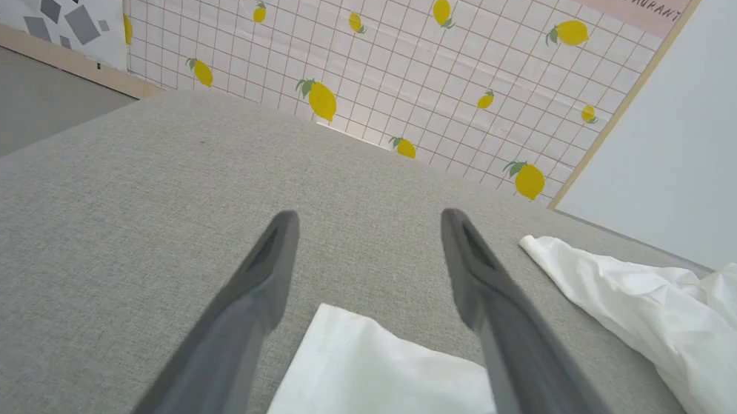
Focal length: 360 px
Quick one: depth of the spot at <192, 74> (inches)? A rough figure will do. Along the camera's viewing axis, the spot at <192, 74> is 38in out.
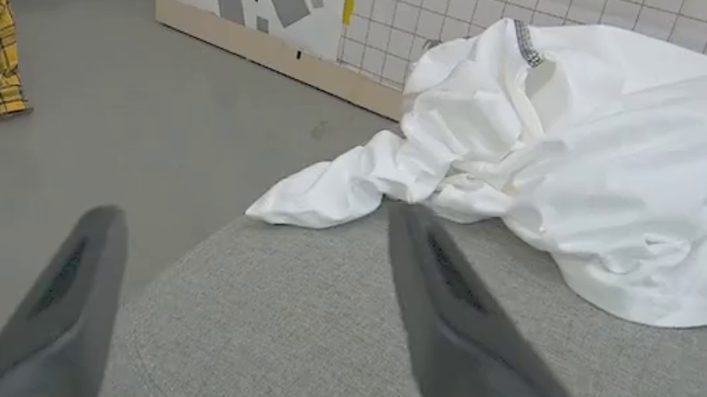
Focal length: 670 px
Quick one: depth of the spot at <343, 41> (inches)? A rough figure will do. Along the camera's viewing axis, the spot at <343, 41> is 53in out.
